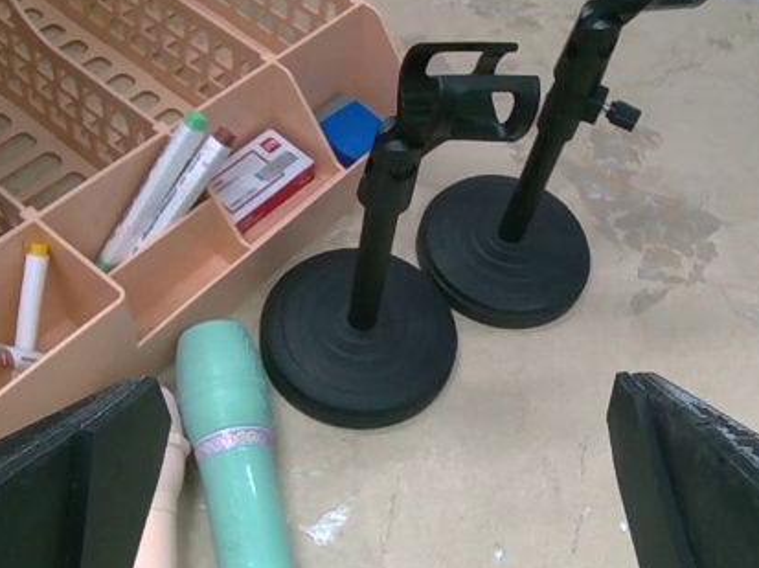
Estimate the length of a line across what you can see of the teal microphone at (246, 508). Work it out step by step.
True span ≈ 3.2 cm
Opposite edges: (210, 515), (281, 503)
Apparent span = sqrt((281 - 210)^2 + (515 - 503)^2) = 72 px
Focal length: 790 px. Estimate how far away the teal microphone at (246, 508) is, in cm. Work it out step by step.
Depth = focal length * true span / apparent span = 790 * 3.2 / 72 = 35.1 cm
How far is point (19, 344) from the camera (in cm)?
36.3
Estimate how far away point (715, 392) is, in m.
0.48
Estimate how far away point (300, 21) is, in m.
0.54
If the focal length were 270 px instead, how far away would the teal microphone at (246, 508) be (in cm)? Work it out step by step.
Depth = focal length * true span / apparent span = 270 * 3.2 / 72 = 12.0 cm
